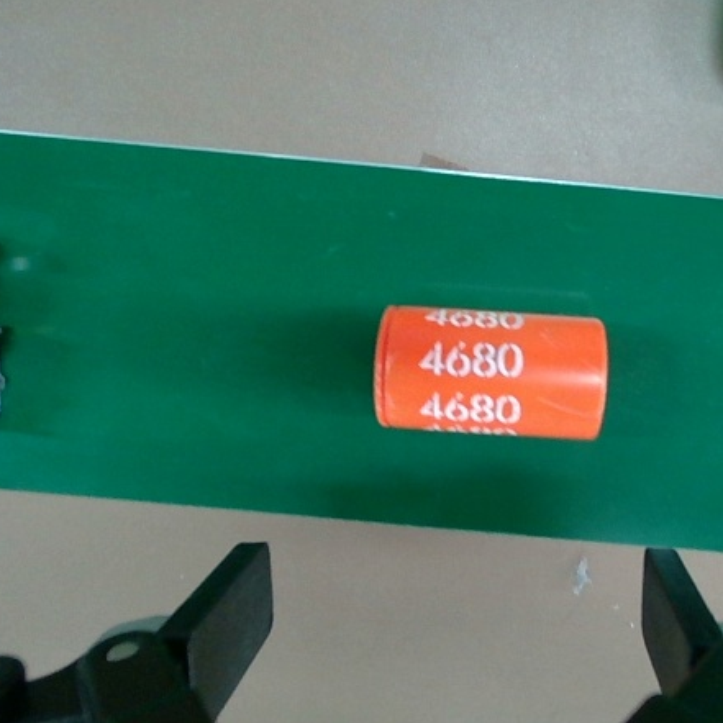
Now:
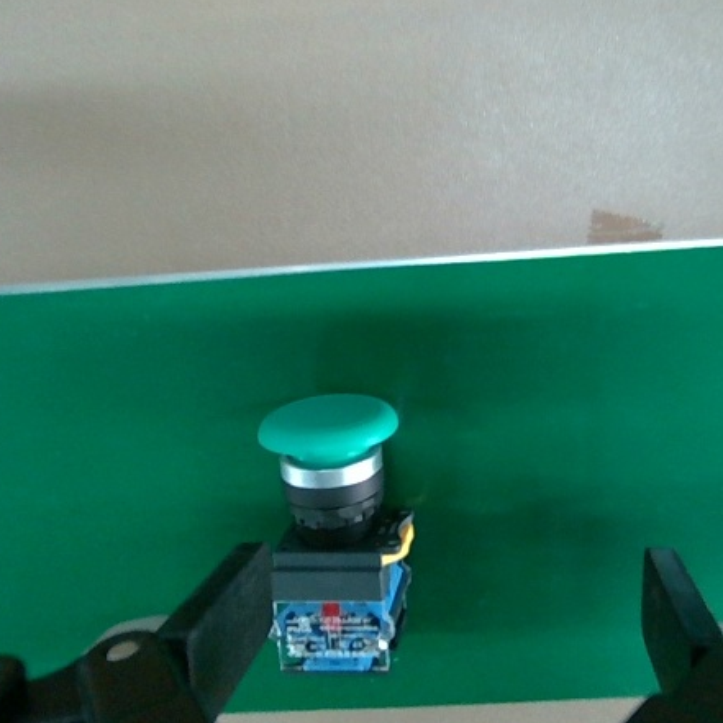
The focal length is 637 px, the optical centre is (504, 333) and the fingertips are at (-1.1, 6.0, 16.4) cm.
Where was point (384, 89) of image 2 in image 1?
[266, 26]
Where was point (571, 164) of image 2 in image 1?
[409, 112]
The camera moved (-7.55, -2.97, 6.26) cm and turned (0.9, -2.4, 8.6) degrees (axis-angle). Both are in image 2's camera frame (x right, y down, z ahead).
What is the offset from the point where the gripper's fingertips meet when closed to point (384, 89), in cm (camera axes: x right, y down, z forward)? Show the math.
Same point in image 1: (266, 26)
Lens distortion: small
Corrected for the turn = (266, 26) rotated by (-0.9, 2.4, -8.6) degrees = (256, 79)
Disparity in x = 256 − 384 = -128 px
Pixels from centre = 256 − 504 = -248 px
Depth = (focal length × move right − pixels from centre × move ahead) ÷ disparity = (637 × (-7.55) − (-248) × 6.26) ÷ (-128) = (-4809.35 − (-1552.48)) ÷ (-128) = -3256.87 ÷ (-128) = 25.4 cm
Right of the camera = (x − centre x) × depth ÷ focal length = (384 − 504) × 25.4 ÷ 637 = -4.8 cm
Down from the camera = (y − centre y) × depth ÷ focal length = (89 − 333) × 25.4 ÷ 637 = -9.7 cm
From the fingertips = (right, down, depth) − fingertips = (-4.8, -9.7, 25.4) − (-1.1, 6.0, 16.4) = (-3.7, -15.7, 9.0) cm
If I closed now, would that point be between the fingertips? no
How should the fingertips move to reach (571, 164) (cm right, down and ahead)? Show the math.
Same point in image 1: (409, 112)
Lens distortion: small
Corrected for the turn = (409, 112) rotated by (-0.9, 2.4, -8.6) degrees = (406, 139)
Disparity in x = 406 − 571 = -165 px
Pixels from centre = 406 − 504 = -98 px
Depth = (focal length × move right − pixels from centre × move ahead) ÷ disparity = (637 × (-7.55) − (-98) × 6.26) ÷ (-165) = (-4809.35 − (-613.48)) ÷ (-165) = -4195.87 ÷ (-165) = 25.4 cm
Right of the camera = (x − centre x) × depth ÷ focal length = (571 − 504) × 25.4 ÷ 637 = 2.7 cm
Down from the camera = (y − centre y) × depth ÷ focal length = (164 − 333) × 25.4 ÷ 637 = -6.7 cm
From the fingertips = (right, down, depth) − fingertips = (2.7, -6.7, 25.4) − (-1.1, 6.0, 16.4) = (3.8, -12.7, 9.0) cm
If I closed now, would that point be between the fingertips? no
